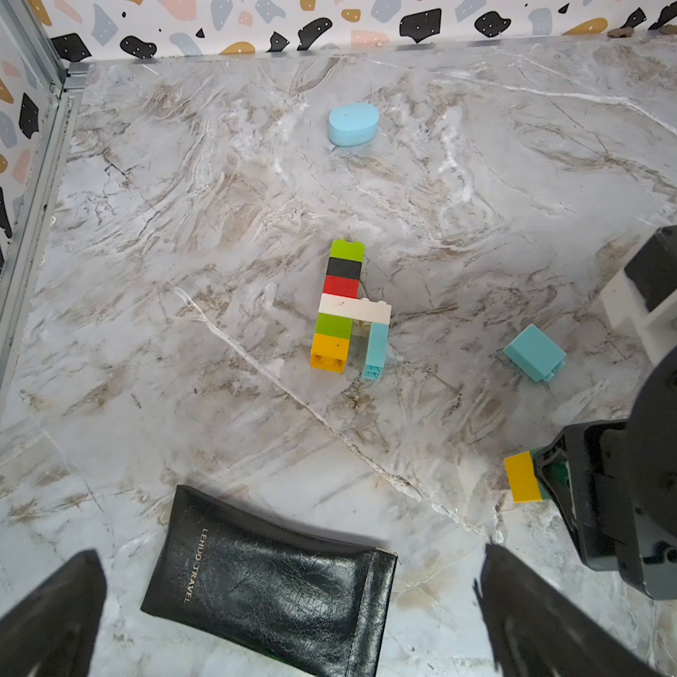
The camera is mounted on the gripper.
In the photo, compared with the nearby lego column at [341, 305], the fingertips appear lower.
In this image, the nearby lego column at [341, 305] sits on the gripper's right.
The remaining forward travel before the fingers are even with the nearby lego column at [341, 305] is 264 millimetres.
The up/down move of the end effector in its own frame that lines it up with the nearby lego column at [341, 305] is 33 millimetres down.
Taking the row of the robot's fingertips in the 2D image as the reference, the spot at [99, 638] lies below it.
